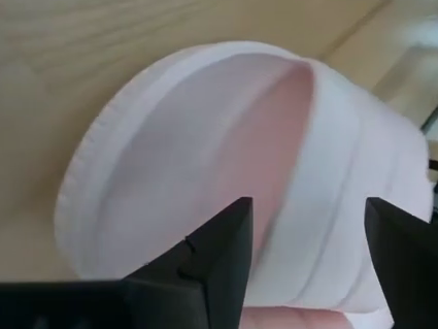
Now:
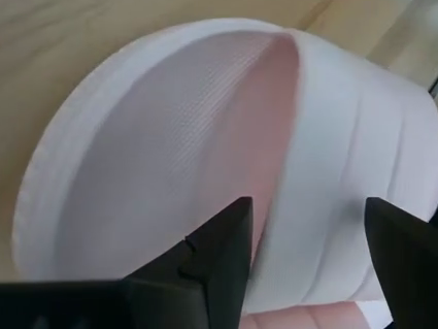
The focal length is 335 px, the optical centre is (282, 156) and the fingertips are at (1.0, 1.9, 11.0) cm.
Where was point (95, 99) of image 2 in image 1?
[138, 103]
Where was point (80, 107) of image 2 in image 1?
[126, 110]
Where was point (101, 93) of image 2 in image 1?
[143, 98]
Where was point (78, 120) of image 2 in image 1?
[125, 124]
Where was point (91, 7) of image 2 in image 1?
[147, 33]
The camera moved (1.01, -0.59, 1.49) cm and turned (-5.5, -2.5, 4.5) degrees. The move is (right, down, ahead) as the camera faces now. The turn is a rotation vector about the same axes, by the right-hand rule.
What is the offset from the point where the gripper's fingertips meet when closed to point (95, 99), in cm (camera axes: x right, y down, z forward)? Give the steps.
In image 1: (138, 103)
Lens distortion: small
With the camera's turn undone = (138, 103) rotated by (5.5, 2.5, -4.5) degrees = (148, 82)
Disparity in x = 148 - 95 = 53 px
Pixels from centre = 148 - 282 = -134 px
Depth = (focal length · move right - pixels from centre · move ahead) / disparity = (335 · 1.01 - (-134) · 1.49) / 53 = (338.35 - (-199.66)) / 53 = 538.01 / 53 = 10.2 cm
Right of the camera = (x - centre x) · depth / focal length = (95 - 282) · 10.2 / 335 = -5.7 cm
Down from the camera = (y - centre y) · depth / focal length = (99 - 156) · 10.2 / 335 = -1.7 cm
Offset = (right, down, depth) - fingertips = (-5.7, -1.7, 10.2) - (1.0, 1.9, 11.0) = (-6.7, -3.6, -0.8) cm
Is that point where the fingertips would close? no
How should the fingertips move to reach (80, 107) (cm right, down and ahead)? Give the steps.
In image 1: (126, 110)
Lens distortion: small
With the camera's turn undone = (126, 110) rotated by (5.5, 2.5, -4.5) degrees = (137, 90)
Disparity in x = 137 - 80 = 57 px
Pixels from centre = 137 - 282 = -145 px
Depth = (focal length · move right - pixels from centre · move ahead) / disparity = (335 · 1.01 - (-145) · 1.49) / 57 = (338.35 - (-216.05)) / 57 = 554.4 / 57 = 9.7 cm
Right of the camera = (x - centre x) · depth / focal length = (80 - 282) · 9.7 / 335 = -5.8 cm
Down from the camera = (y - centre y) · depth / focal length = (107 - 156) · 9.7 / 335 = -1.4 cm
Offset = (right, down, depth) - fingertips = (-5.8, -1.4, 9.7) - (1.0, 1.9, 11.0) = (-6.8, -3.3, -1.3) cm
Is that point where the fingertips would close? no
